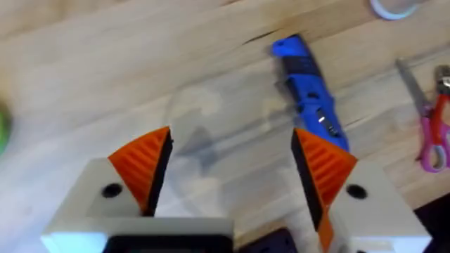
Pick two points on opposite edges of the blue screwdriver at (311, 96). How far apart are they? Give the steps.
Physical span ~ 4.9 cm
Edge pixels: (294, 104), (327, 89)
Apparent span = sqrt((327 - 294)**2 + (104 - 89)**2) = 36 px
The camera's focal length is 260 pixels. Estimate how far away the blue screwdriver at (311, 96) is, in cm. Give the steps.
Distance from the camera = focal length * physical span / apparent span = 260 * 4.9 / 36 = 35.4 cm
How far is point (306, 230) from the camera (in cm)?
39.9
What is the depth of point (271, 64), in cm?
38.5
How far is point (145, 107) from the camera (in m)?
0.360
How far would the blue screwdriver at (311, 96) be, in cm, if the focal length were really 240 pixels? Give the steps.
Distance from the camera = focal length * physical span / apparent span = 240 * 4.9 / 36 = 32.7 cm
